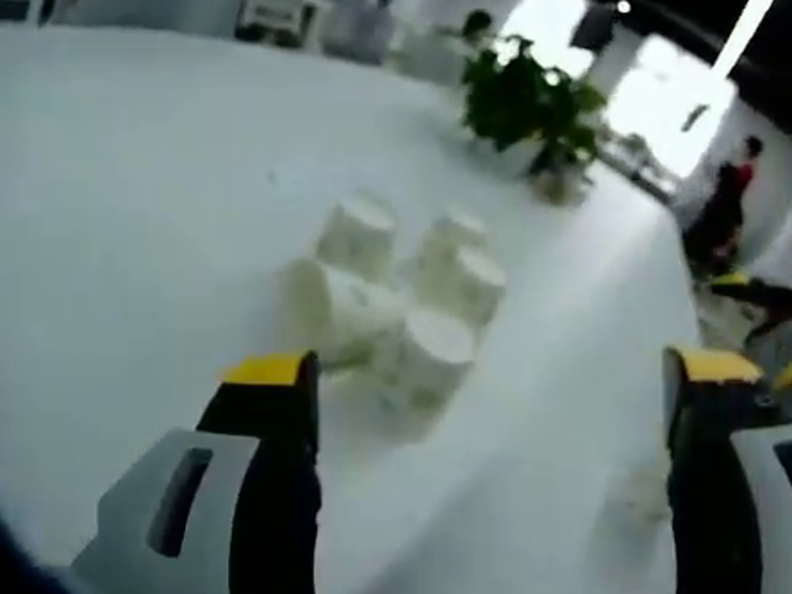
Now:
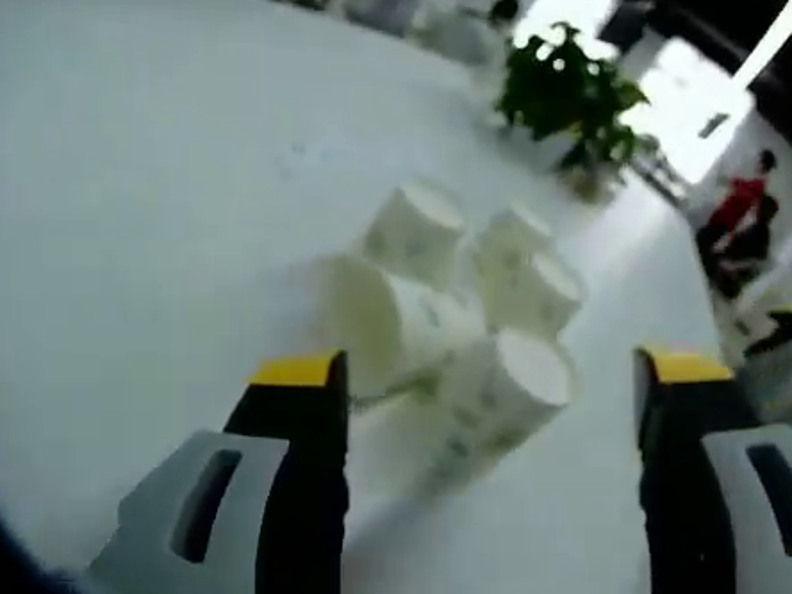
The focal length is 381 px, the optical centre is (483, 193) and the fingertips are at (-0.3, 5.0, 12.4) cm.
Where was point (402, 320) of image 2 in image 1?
[332, 302]
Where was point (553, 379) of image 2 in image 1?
[458, 342]
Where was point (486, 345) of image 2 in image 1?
[402, 319]
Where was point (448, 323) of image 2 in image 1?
[376, 304]
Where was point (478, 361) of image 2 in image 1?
[399, 332]
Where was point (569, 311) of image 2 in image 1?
[497, 295]
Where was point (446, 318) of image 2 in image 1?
[375, 300]
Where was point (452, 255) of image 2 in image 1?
[387, 252]
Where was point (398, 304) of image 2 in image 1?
[330, 290]
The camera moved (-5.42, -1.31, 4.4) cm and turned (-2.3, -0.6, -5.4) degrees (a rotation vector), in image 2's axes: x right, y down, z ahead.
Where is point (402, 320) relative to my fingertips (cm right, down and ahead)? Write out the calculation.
Same point in image 1: (332, 302)
Lens distortion: too large to triangulate
Depth by eye ≈ 16.6 cm
Right of the camera ≈ -3.7 cm
Down from the camera ≈ 5.8 cm
From the fingertips = (right, down, depth) − fingertips = (-3.7, 5.8, 16.6) − (-0.3, 5.0, 12.4) = (-3.4, 0.8, 4.2) cm
Between the fingers? no
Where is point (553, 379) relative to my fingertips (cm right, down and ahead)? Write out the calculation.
Same point in image 1: (458, 342)
Lens distortion: too large to triangulate
Depth by eye ≈ 17.2 cm
Right of the camera ≈ 3.5 cm
Down from the camera ≈ 9.3 cm
From the fingertips = (right, down, depth) − fingertips = (3.5, 9.3, 17.2) − (-0.3, 5.0, 12.4) = (3.8, 4.3, 4.8) cm
Between the fingers? no
